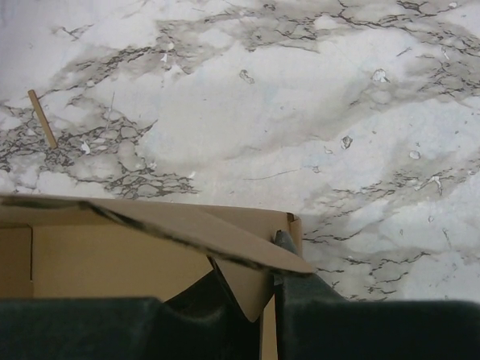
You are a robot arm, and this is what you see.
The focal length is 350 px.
Prompt: Hooking the box at (75,248) and towing it rightward across the picture would take it which way, away from the centre or toward the centre?
Response: toward the centre

Prompt: Suppose a fan blew on the box at (75,248) from the side that faces away from the centre of the picture. Which way would it get pushed, left or right?
Response: right

